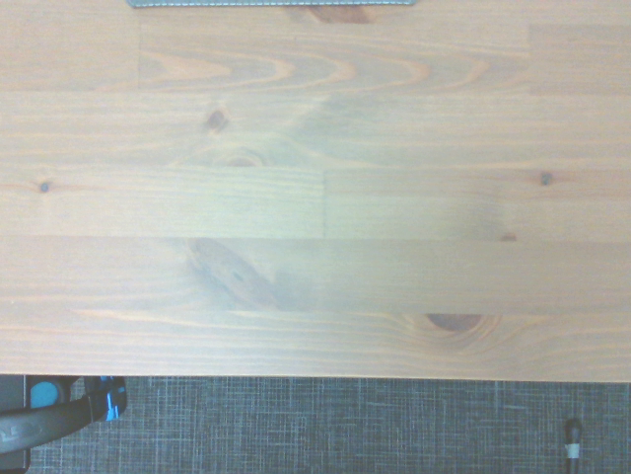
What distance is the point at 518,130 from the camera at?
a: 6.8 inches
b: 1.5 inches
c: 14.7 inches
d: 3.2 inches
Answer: c
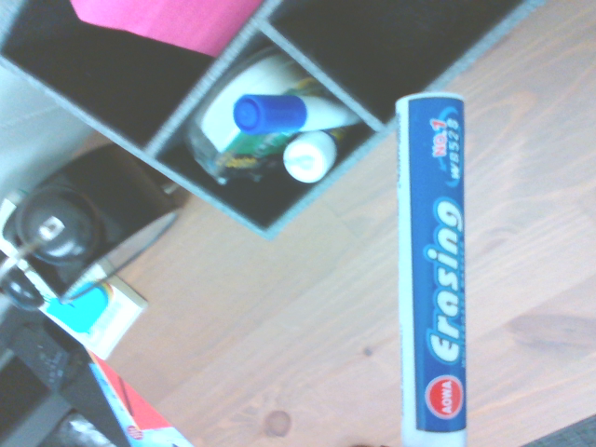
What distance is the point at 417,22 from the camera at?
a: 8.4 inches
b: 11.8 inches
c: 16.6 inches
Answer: b
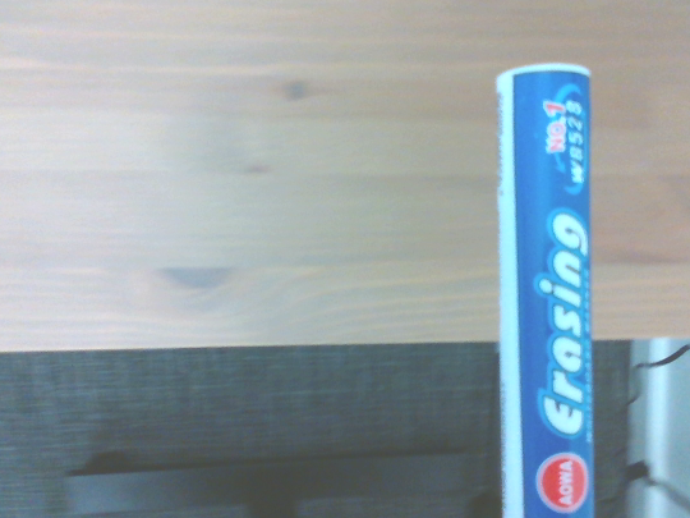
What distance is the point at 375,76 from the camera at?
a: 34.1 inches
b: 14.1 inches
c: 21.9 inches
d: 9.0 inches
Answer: b
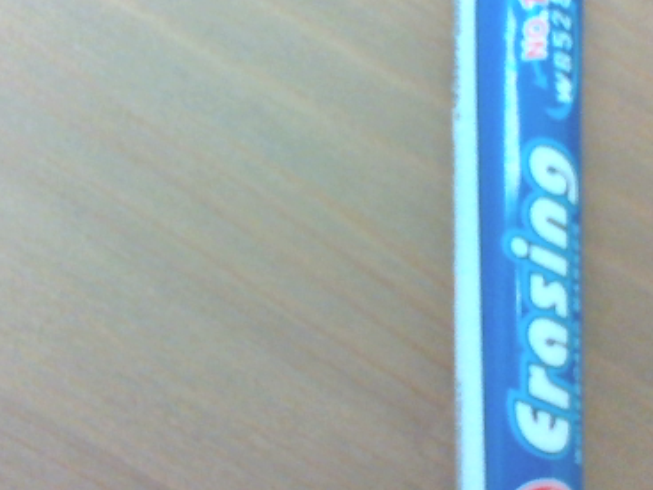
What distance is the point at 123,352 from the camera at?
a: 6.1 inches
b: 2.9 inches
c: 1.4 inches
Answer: a
